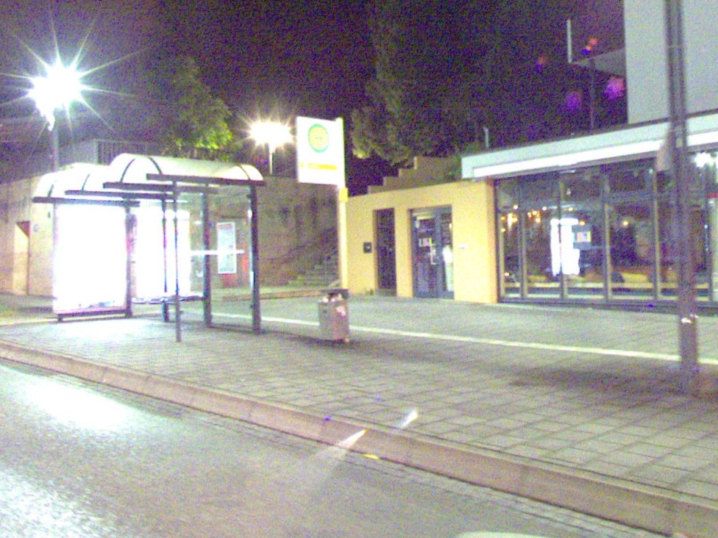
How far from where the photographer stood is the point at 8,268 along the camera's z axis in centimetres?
2394

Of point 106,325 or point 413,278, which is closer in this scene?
point 106,325

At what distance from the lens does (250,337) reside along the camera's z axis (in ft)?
39.0

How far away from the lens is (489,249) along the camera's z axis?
16.1m

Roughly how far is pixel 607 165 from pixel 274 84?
4926cm

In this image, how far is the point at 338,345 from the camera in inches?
421

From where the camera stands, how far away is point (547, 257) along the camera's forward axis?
21.4m

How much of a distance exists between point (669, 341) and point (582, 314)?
3.72 meters

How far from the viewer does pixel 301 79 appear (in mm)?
64564

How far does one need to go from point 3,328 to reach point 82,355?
14.5 feet

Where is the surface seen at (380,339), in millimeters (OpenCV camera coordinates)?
(360, 1040, 11183)

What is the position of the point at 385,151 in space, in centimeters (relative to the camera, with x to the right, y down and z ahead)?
(130, -523, 3361)

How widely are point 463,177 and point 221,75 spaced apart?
50.5 metres

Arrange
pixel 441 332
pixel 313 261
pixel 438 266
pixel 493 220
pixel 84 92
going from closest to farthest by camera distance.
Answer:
pixel 441 332 < pixel 493 220 < pixel 438 266 < pixel 313 261 < pixel 84 92

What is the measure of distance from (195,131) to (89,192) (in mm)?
20005

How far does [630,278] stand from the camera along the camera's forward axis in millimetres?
13575

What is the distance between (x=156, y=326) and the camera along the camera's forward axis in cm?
1387

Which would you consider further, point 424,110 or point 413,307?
point 424,110

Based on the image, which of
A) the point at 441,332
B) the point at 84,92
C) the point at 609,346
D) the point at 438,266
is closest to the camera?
the point at 609,346

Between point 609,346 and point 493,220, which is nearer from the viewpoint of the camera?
point 609,346

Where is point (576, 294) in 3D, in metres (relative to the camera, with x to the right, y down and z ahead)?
(4.48, 0.52, 14.69)

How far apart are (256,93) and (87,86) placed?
65.0 ft

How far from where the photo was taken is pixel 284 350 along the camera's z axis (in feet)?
33.9
